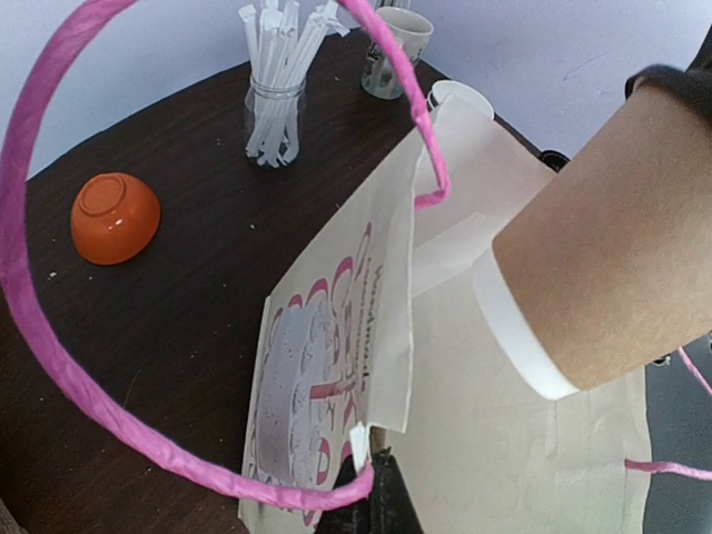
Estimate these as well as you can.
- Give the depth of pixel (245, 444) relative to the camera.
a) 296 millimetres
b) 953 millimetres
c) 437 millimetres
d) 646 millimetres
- a
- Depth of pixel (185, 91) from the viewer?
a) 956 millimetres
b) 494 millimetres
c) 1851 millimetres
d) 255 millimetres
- b
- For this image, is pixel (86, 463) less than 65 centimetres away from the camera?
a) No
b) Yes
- b
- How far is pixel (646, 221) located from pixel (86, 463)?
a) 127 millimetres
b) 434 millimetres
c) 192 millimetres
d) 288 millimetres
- b
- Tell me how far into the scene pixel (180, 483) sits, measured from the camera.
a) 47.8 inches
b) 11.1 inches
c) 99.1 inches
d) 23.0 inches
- b
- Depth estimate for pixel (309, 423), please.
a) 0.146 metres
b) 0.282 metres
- a
